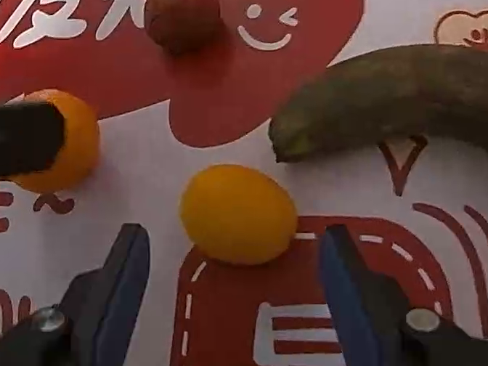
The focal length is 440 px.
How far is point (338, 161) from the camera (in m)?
0.153
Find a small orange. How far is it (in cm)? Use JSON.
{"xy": [76, 161], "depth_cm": 15.5}
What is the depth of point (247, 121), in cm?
17.0
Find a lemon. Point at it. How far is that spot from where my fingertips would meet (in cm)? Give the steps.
Where the fingertips would meet: at (236, 241), depth: about 12.9 cm
Lemon: at (237, 213), depth: about 12.7 cm
Forward = object depth - fingertip depth = 12.7 - 12.9 = -0.2 cm
Right of the fingertips: about 0.0 cm
Down from the fingertips: about -0.9 cm
Total distance = sqrt(forward^2 + right^2 + down^2) = sqrt((-0.2)^2 + 0.0^2 + (-0.9)^2) = 0.9 cm
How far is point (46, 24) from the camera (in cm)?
22.6
